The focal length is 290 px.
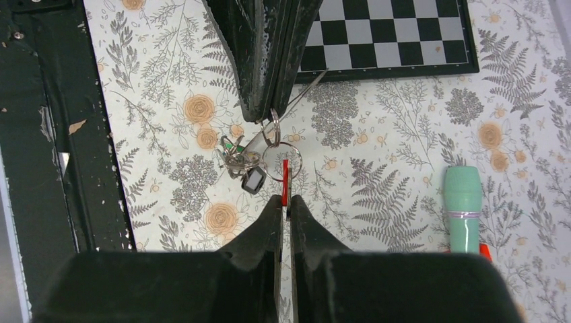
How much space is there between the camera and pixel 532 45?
46.6cm

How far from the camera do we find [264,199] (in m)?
0.385

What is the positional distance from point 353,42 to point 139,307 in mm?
429

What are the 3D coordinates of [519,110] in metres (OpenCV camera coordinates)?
(0.361, -0.085, 0.450)

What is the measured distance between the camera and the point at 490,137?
1.436 ft

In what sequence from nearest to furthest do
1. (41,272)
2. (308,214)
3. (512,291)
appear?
(308,214), (41,272), (512,291)

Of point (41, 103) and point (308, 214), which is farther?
point (41, 103)

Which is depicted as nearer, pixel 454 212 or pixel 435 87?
pixel 454 212

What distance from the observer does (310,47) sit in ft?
1.291

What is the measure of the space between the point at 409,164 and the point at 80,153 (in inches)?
17.23

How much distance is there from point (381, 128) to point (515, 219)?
245mm

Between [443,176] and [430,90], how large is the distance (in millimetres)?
130

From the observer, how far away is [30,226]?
0.343 m

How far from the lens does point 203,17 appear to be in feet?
1.313

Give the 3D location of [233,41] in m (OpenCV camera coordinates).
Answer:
(-0.025, -0.057, 0.133)

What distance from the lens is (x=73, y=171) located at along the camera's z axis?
14.04 inches

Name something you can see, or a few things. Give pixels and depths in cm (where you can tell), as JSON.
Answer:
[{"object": "teal tube", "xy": [463, 202], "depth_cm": 37.9}, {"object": "red-tagged key", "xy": [285, 179]}]

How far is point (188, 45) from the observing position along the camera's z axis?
0.393 m
